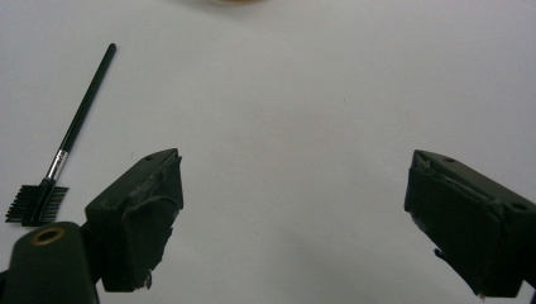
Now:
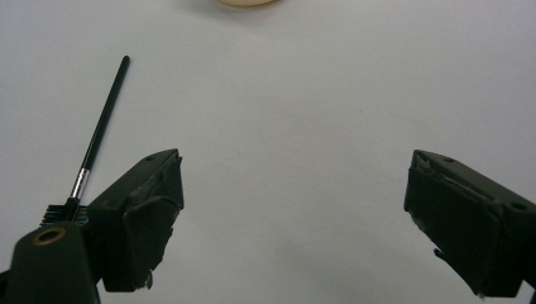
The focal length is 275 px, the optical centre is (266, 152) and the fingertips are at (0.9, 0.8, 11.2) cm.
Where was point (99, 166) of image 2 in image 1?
[79, 148]
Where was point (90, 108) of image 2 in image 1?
[71, 93]
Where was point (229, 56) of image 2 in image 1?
[217, 47]
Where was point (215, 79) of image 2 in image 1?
[202, 68]
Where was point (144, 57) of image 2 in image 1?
[131, 45]
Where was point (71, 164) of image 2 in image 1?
[48, 145]
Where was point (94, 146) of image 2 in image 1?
[73, 129]
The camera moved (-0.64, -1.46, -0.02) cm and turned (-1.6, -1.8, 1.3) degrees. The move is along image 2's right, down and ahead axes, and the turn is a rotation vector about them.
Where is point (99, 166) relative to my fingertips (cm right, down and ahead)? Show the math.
Match in image 1: (79, 148)
Lens distortion: small
Without the rotation = (79, 148) rotated by (1.6, 1.8, -1.3) degrees = (91, 145)
Parallax in y = 145 - 166 = -21 px
Pixels from centre = 145 - 152 = -7 px
Depth = (focal length * move down - pixels from centre * move ahead) / parallax = (275 * (-1.46) - (-7) * (-0.02)) / (-21) = (-401.5 - 0.14) / (-21) = -401.64 / (-21) = 19.1 cm
Right of the camera = (x - centre x) * depth / focal length = (99 - 266) * 19.1 / 275 = -11.6 cm
Down from the camera = (y - centre y) * depth / focal length = (166 - 152) * 19.1 / 275 = 1.0 cm
Offset = (right, down, depth) - fingertips = (-11.6, 1.0, 19.1) - (0.9, 0.8, 11.2) = (-12.5, 0.2, 7.9) cm
Would the fingertips close on that exact spot? no
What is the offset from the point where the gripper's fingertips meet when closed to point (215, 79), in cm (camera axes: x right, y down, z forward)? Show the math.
Match in image 1: (202, 68)
Lens distortion: small
Without the rotation = (202, 68) rotated by (1.6, 1.8, -1.3) degrees = (209, 62)
Parallax in y = 62 - 79 = -17 px
Pixels from centre = 62 - 152 = -90 px
Depth = (focal length * move down - pixels from centre * move ahead) / parallax = (275 * (-1.46) - (-90) * (-0.02)) / (-17) = (-401.5 - 1.8) / (-17) = -403.3 / (-17) = 23.7 cm
Right of the camera = (x - centre x) * depth / focal length = (215 - 266) * 23.7 / 275 = -4.4 cm
Down from the camera = (y - centre y) * depth / focal length = (79 - 152) * 23.7 / 275 = -6.3 cm
Offset = (right, down, depth) - fingertips = (-4.4, -6.3, 23.7) - (0.9, 0.8, 11.2) = (-5.3, -7.1, 12.5) cm
Would the fingertips close on that exact spot? no
